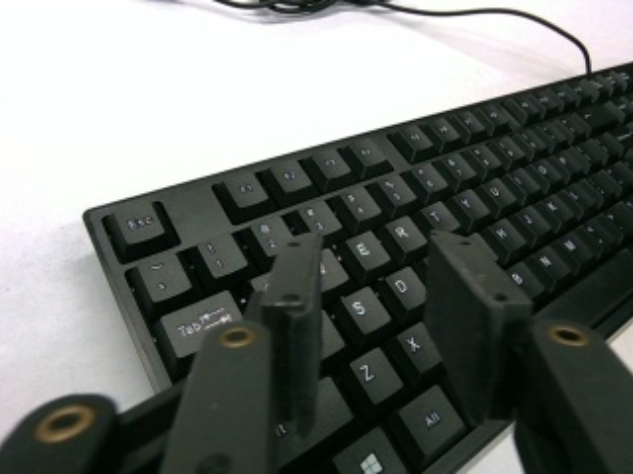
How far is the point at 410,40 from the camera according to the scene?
11.58 inches

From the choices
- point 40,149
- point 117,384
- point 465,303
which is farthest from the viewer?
point 40,149

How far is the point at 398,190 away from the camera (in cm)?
17.4

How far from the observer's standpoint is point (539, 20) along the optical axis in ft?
0.996

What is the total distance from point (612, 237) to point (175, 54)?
23.5cm

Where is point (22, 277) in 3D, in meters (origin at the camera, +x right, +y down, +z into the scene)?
(-0.097, 0.013, 0.147)

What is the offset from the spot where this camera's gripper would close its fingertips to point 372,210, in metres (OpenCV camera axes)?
(0.006, -0.018, 0.052)

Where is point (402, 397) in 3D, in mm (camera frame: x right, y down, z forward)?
(27, 50, 132)

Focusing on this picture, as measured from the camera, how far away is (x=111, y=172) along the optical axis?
179mm

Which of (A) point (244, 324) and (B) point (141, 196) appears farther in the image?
(B) point (141, 196)

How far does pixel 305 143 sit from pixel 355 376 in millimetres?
123

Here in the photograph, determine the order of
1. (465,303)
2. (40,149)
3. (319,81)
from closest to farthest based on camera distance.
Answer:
(465,303) → (40,149) → (319,81)

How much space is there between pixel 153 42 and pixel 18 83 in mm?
68

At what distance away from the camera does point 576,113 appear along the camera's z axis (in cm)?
24.1

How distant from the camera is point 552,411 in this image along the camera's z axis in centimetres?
5.8

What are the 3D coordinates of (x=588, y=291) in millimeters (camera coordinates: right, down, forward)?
(111, 22, 169)

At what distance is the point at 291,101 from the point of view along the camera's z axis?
0.229m

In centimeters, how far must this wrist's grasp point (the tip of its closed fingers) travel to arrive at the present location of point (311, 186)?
6.2

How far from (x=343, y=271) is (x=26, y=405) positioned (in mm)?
101

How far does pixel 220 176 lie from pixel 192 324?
0.194 ft

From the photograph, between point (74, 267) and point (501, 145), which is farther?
point (501, 145)

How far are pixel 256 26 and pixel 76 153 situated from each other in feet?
0.456

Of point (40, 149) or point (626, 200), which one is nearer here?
point (40, 149)

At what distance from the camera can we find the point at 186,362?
123 millimetres

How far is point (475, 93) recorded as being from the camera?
0.894ft

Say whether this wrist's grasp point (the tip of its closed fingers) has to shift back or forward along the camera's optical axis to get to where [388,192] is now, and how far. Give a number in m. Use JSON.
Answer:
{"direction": "forward", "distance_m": 0.059}

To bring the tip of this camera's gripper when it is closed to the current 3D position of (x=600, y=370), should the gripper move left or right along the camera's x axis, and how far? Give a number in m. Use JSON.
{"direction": "right", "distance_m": 0.025}
